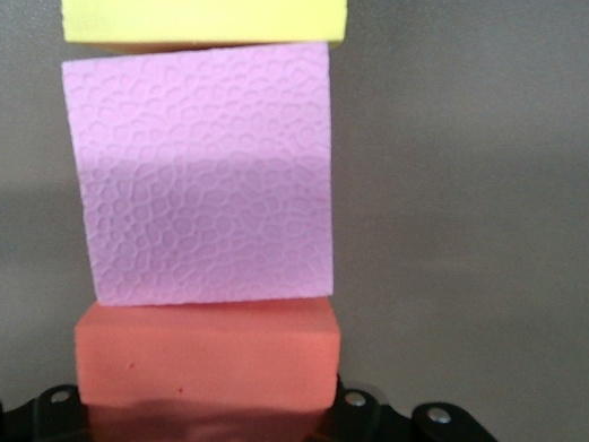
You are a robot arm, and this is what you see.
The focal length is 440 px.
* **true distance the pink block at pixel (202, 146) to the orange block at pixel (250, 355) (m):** 0.052
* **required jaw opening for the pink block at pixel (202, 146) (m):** 0.058
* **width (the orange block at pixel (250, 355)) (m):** 0.024
